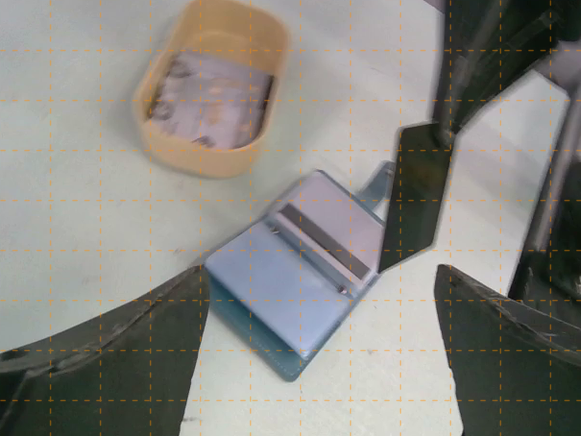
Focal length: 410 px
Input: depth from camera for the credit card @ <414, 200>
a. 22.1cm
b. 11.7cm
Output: a. 22.1cm
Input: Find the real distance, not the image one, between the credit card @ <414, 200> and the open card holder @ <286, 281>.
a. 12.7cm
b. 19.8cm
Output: a. 12.7cm
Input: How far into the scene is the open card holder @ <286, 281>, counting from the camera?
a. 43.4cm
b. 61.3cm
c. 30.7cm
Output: c. 30.7cm
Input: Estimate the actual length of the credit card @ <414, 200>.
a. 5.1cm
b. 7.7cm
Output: b. 7.7cm
